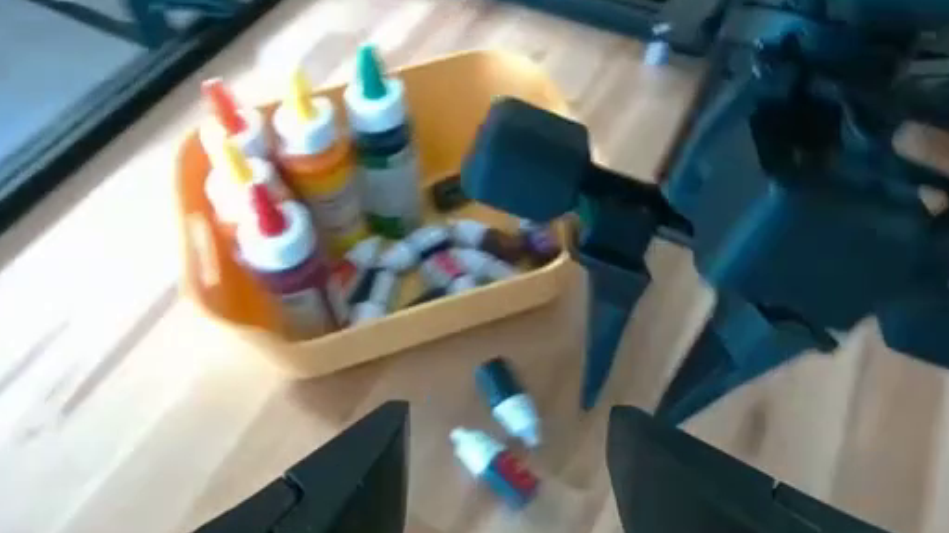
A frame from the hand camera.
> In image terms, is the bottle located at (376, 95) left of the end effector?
Yes
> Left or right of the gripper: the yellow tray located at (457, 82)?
The yellow tray located at (457, 82)? left.
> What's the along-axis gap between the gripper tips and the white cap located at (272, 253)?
About 15.7 centimeters along the axis.
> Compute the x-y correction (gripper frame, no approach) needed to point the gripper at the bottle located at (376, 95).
Move 5.6 centimeters left and 6.3 centimeters up.
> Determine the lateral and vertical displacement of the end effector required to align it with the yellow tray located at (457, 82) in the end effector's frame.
You'd move 1.5 centimeters left and 7.2 centimeters up.
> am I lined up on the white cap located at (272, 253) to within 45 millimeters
No
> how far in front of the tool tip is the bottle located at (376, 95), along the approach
Roughly 23.2 centimeters.
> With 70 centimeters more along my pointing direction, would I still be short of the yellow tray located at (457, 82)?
No
